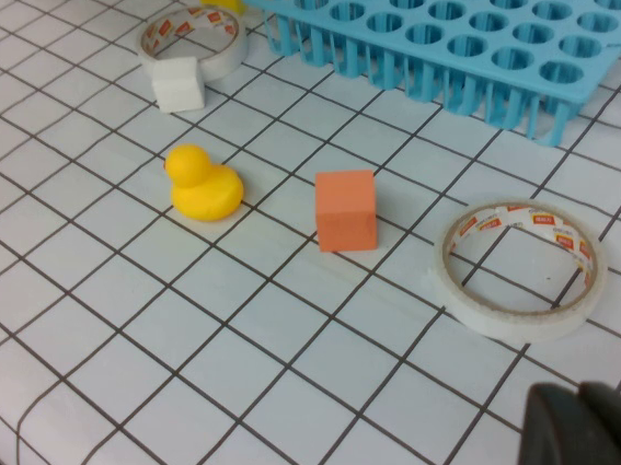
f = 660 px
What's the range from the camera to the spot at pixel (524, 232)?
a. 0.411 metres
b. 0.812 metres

a

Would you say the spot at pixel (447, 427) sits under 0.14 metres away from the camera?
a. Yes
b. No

b

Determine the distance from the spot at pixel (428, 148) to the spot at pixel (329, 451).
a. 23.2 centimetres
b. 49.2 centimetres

a

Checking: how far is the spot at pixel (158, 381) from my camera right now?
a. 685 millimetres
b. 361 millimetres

b

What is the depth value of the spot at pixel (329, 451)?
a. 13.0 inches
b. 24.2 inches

a

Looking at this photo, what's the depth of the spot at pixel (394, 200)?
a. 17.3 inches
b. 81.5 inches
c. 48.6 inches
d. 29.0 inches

a

